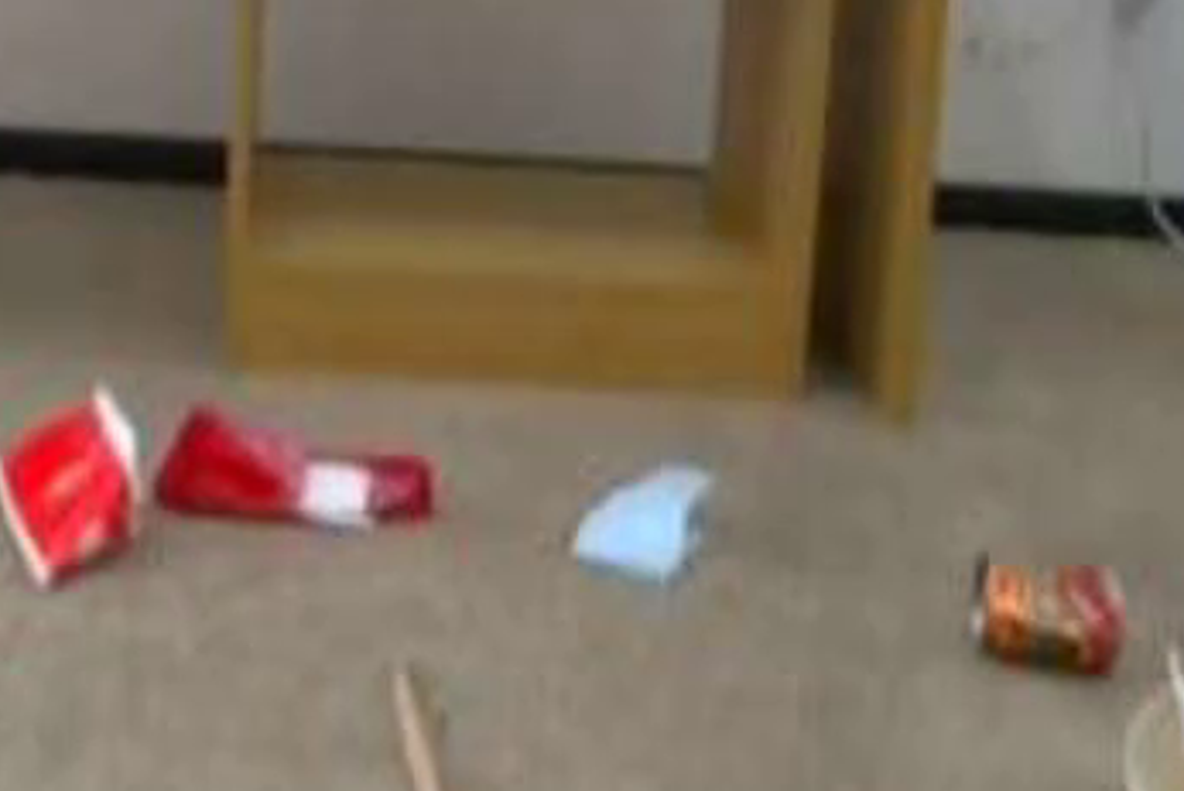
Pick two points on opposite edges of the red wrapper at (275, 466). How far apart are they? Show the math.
True size: about 21.2 cm
Endpoints: (165, 456), (430, 482)
Size in the image = sqrt((430 - 165)^2 + (482 - 456)^2) = 266 px
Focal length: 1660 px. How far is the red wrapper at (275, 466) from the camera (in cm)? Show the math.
Distance = focal length * true size / size in the image = 1660 * 21.2 / 266 = 132.3 cm
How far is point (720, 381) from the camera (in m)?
1.610
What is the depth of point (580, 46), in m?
2.148
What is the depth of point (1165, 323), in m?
1.913
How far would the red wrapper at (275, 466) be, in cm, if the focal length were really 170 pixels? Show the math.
Distance = focal length * true size / size in the image = 170 * 21.2 / 266 = 13.5 cm
